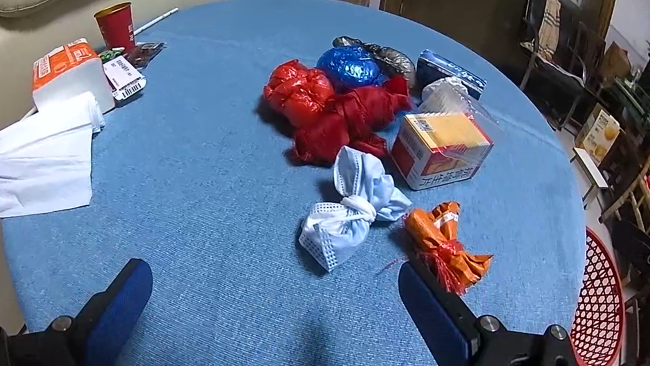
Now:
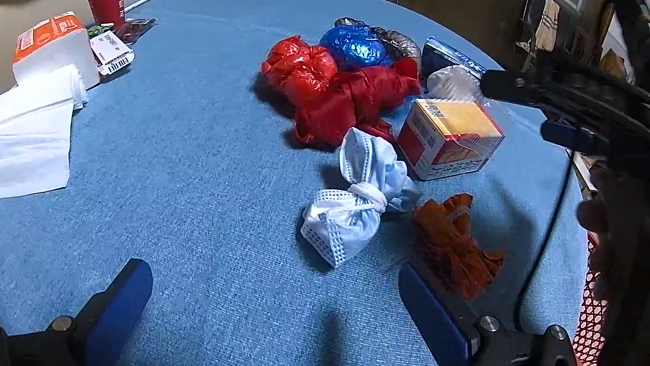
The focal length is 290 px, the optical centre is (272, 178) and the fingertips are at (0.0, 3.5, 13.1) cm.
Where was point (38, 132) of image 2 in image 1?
[60, 155]
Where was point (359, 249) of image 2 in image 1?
[350, 254]
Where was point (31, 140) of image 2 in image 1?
[53, 162]
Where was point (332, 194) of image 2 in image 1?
[326, 206]
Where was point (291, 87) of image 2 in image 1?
[290, 109]
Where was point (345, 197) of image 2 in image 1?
[337, 209]
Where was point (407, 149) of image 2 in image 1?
[399, 161]
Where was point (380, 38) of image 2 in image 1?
[374, 56]
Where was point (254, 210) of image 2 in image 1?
[259, 223]
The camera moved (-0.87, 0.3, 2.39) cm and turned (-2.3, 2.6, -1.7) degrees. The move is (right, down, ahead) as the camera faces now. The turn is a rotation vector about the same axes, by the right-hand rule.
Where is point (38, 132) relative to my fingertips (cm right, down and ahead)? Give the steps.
Same point in image 1: (60, 155)
Lens distortion: too large to triangulate
Depth by eye ~ 18.1 cm
Right of the camera ~ -19.4 cm
Down from the camera ~ -3.8 cm
Offset = (right, down, depth) - fingertips = (-19.4, -3.8, 18.1) - (0.0, 3.5, 13.1) = (-19.4, -7.3, 5.0) cm
Is that point where the fingertips would close? no
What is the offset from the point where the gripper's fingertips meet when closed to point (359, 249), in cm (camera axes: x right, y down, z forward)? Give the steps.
Same point in image 1: (350, 254)
Lens distortion: small
Corrected for the turn = (350, 254) rotated by (2.3, -2.6, 1.7) degrees = (333, 243)
Disparity in x = 333 - 359 = -26 px
Pixels from centre = 333 - 272 = 61 px
Depth = (focal length * move right - pixels from centre * move ahead) / disparity = (290 * (-0.87) - 61 * 2.39) / (-26) = (-252.3 - 145.79) / (-26) = -398.09 / (-26) = 15.3 cm
Right of the camera ~ 4.8 cm
Down from the camera ~ 4.0 cm
Offset = (right, down, depth) - fingertips = (4.8, 4.0, 15.3) - (0.0, 3.5, 13.1) = (4.8, 0.5, 2.2) cm
Is that point where the fingertips would close? no
